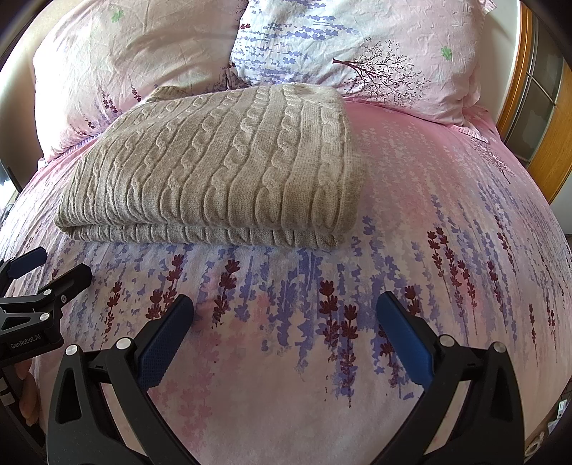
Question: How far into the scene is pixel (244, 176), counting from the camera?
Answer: Around 10.5 cm.

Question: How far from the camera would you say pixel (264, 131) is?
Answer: Around 12.8 cm.

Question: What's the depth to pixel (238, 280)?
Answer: Around 12.2 cm.

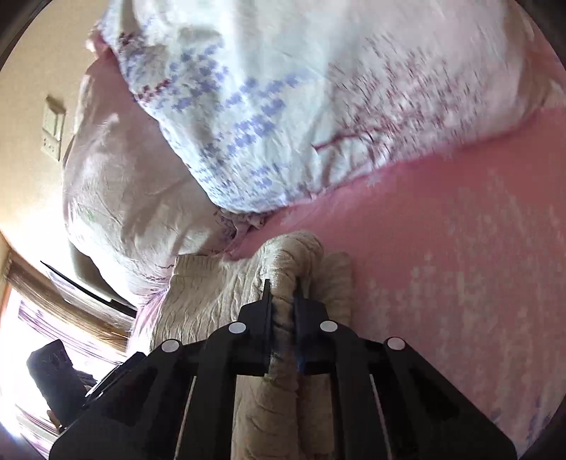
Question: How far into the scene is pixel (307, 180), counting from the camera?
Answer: Around 17.8 cm.

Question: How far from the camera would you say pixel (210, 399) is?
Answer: Around 4.7 cm.

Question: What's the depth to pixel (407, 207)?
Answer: Around 14.7 cm.

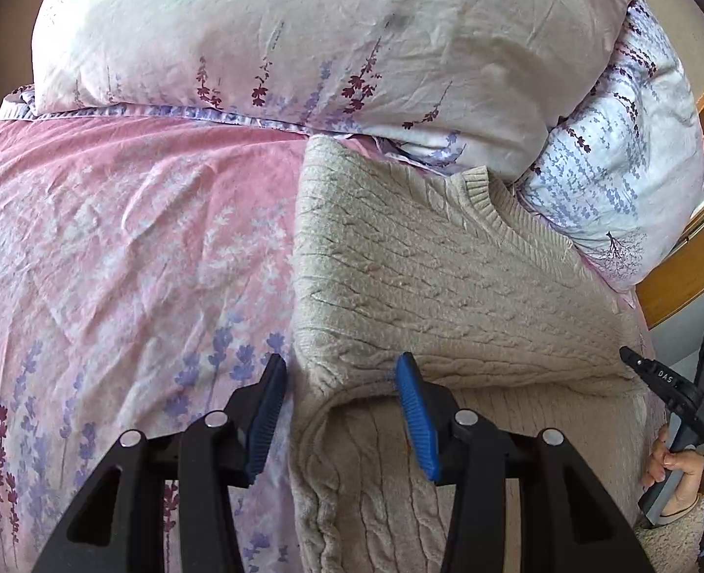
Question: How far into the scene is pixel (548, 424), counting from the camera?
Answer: Around 16.2 cm.

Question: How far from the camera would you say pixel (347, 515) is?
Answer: Around 9.2 cm.

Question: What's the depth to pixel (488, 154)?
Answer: Around 22.3 cm.

